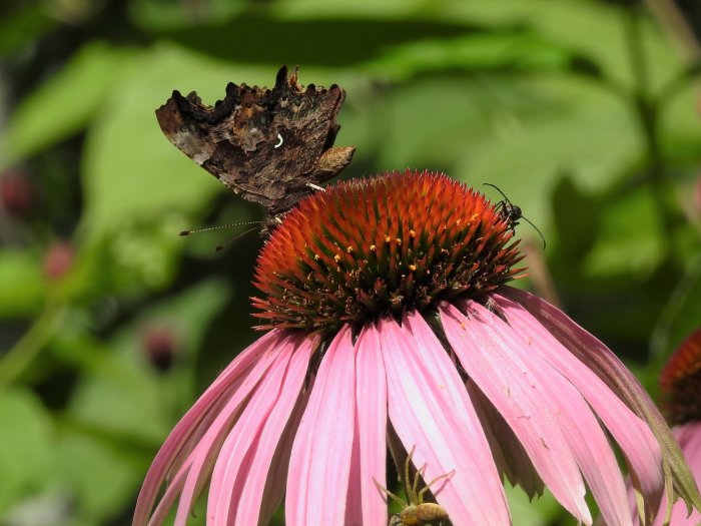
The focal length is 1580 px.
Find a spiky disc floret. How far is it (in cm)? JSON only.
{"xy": [382, 251], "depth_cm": 20.2}
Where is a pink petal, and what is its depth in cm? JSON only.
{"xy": [616, 385], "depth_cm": 18.5}
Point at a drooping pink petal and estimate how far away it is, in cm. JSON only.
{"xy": [618, 385], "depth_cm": 18.4}
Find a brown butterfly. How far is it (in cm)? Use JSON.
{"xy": [262, 138], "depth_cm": 21.4}
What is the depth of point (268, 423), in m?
0.188
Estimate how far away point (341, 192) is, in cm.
21.1
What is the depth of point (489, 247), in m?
0.200
